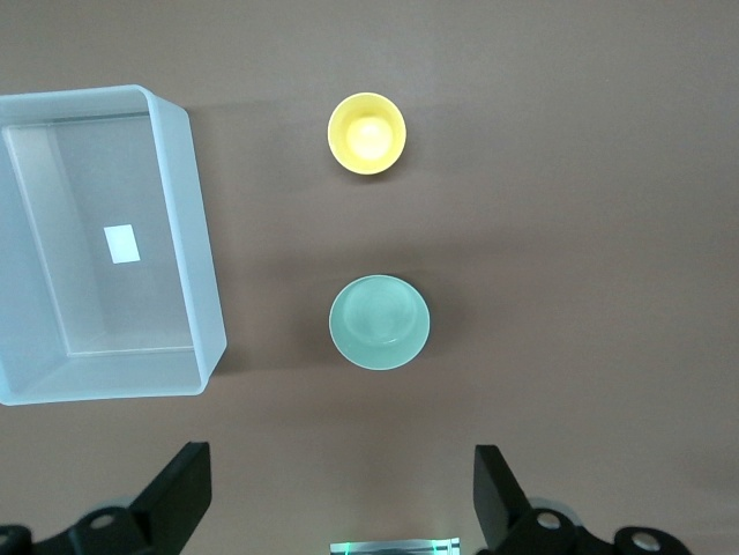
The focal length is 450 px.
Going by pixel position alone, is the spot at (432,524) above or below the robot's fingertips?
below
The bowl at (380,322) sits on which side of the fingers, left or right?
right
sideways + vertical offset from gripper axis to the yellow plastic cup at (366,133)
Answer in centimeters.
right by 0.2, then up by 20.1
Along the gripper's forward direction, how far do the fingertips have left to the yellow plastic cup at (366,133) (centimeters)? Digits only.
36.6
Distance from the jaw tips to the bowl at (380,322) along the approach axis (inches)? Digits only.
16.3
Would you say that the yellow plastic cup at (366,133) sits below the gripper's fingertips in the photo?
no
